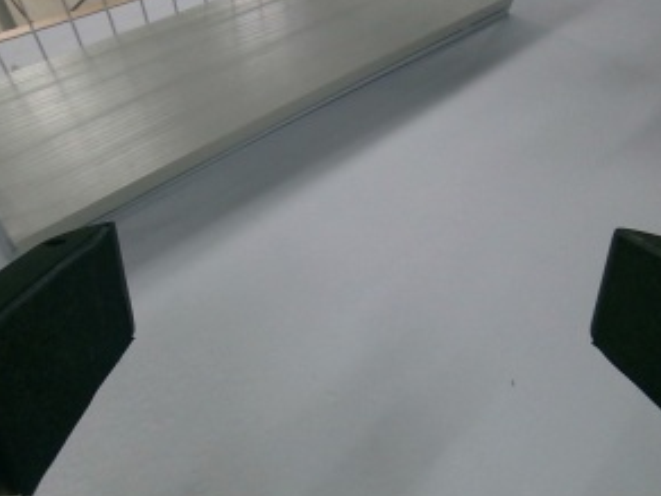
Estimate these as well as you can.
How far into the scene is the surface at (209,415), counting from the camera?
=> 183 millimetres
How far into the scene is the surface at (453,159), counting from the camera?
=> 283 millimetres
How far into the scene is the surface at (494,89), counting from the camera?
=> 331 millimetres
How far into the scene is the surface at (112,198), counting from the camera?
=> 241 millimetres
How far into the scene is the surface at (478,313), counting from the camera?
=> 214 millimetres
